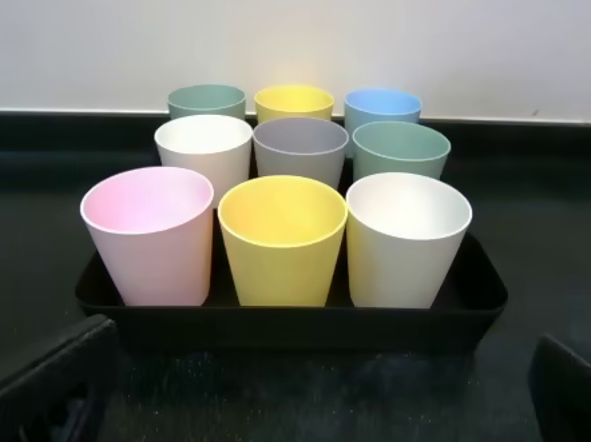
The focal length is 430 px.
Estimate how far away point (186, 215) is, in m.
0.30
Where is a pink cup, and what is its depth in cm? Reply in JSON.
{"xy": [146, 214], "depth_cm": 29.5}
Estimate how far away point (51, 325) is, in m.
0.29
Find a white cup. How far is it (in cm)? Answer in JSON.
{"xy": [411, 211], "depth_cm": 30.0}
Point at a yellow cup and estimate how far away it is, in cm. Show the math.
Location: (282, 211)
Edge pixels: (282, 175), (282, 305)
Span in the image = 305 − 175 = 130 px
True span ≈ 8.3 cm
Distance from the camera = focal length × true span / span in the image = 430 × 8.3 / 130 = 27.5 cm
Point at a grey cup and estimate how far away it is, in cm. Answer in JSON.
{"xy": [301, 143], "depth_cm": 38.1}
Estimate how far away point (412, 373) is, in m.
0.26
